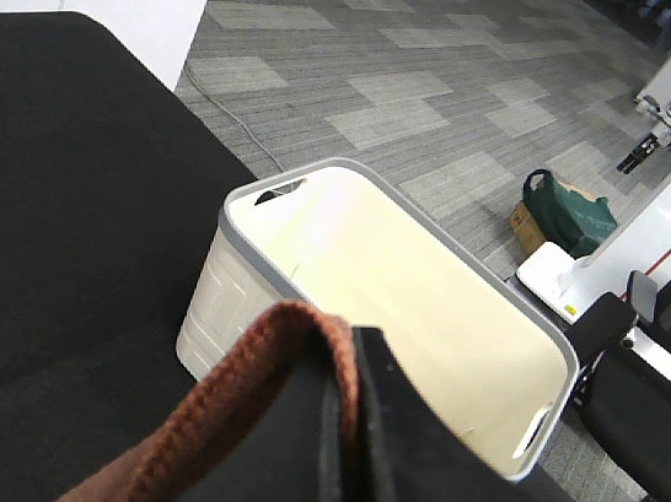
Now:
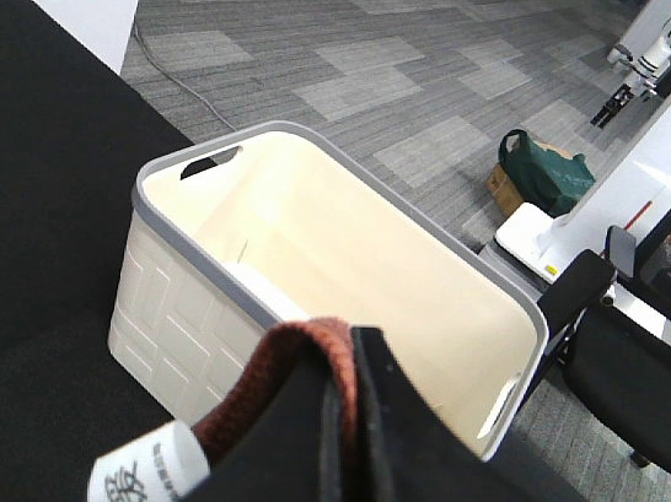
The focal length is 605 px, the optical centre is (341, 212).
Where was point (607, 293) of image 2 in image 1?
[627, 337]
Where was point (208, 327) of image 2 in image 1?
hidden
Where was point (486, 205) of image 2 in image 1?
[507, 241]
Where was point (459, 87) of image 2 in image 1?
[485, 123]
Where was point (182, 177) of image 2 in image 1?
[256, 203]
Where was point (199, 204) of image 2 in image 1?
[265, 228]
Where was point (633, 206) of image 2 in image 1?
[655, 253]
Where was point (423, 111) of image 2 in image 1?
[449, 144]
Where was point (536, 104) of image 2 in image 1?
[560, 145]
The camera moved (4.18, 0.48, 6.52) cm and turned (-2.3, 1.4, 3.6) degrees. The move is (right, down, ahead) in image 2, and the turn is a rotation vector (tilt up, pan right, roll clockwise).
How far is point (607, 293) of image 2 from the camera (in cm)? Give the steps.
Same point in image 1: (627, 337)
Lens distortion: small
Corrected for the turn = (627, 337) rotated by (2.3, -1.4, -3.6) degrees = (614, 293)
Parallax in x = 614 - 607 = 7 px, too small to triangulate
Depth by eye ≈ 134.2 cm
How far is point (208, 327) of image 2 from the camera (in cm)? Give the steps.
Same point in image 1: hidden, so can't triangulate
Depth by eye ≈ 49.9 cm
